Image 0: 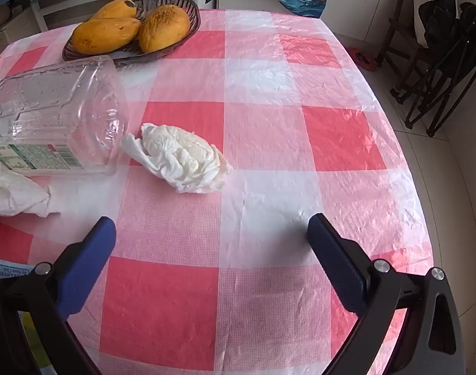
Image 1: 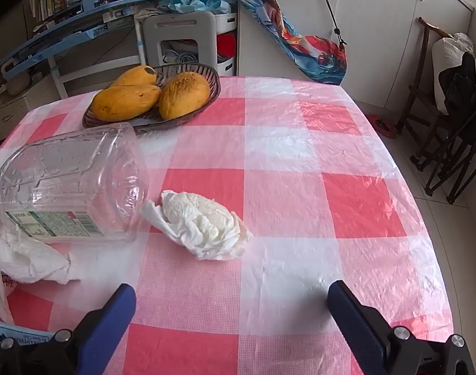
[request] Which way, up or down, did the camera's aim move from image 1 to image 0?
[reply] down
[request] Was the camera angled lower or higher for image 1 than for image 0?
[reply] higher
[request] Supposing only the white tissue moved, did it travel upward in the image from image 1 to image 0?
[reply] yes
